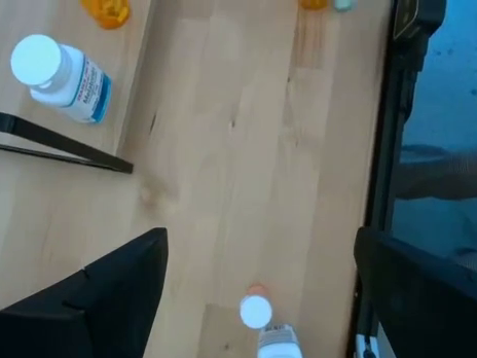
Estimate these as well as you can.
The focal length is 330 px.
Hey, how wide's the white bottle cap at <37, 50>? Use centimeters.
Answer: Something like 3.9 centimeters.
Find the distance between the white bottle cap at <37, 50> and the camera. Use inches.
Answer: Roughly 9.6 inches from the viewpoint.
